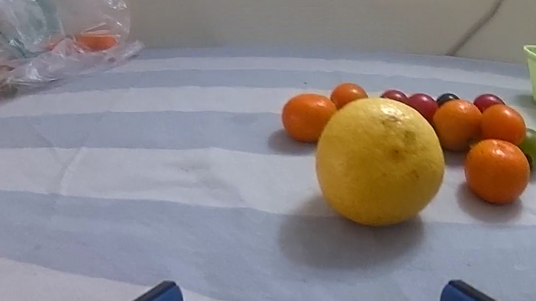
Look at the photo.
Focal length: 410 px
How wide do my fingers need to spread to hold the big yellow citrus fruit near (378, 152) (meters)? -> 0.063
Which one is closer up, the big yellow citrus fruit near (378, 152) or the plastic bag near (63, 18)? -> big yellow citrus fruit
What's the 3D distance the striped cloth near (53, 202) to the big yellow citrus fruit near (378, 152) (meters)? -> 0.200
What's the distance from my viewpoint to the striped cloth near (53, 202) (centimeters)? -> 22.4
